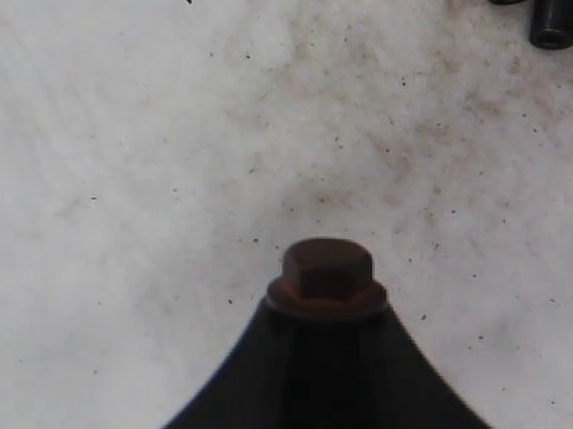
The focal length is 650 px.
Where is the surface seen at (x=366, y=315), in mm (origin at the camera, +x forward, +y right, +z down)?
(106, 13, 16)

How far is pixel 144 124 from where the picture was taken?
0.254 meters

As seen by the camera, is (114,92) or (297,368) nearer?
(297,368)

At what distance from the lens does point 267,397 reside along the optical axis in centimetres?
8.4

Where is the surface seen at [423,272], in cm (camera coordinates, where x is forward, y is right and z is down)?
(25.2, 5.2, 2.2)

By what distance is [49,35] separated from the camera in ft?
0.843

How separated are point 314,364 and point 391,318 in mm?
14

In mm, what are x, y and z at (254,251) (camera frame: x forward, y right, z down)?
(251, -12, 14)

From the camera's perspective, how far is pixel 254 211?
0.828ft

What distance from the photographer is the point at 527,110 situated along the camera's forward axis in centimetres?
26.0

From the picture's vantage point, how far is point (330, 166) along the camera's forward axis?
0.837ft

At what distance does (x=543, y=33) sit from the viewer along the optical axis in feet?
0.827

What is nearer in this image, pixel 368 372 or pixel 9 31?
pixel 368 372

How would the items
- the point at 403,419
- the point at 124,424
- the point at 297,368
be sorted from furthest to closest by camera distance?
the point at 124,424, the point at 297,368, the point at 403,419

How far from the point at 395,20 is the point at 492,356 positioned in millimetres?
137

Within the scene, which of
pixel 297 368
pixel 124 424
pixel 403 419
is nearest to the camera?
pixel 403 419

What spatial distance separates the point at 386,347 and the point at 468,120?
182 mm

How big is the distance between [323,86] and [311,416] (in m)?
0.171

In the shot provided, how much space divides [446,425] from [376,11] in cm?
21.5

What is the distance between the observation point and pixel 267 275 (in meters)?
0.250

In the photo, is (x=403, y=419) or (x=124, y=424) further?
(x=124, y=424)

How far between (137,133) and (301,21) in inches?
3.11

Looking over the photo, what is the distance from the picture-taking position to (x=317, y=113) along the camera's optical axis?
0.257 meters
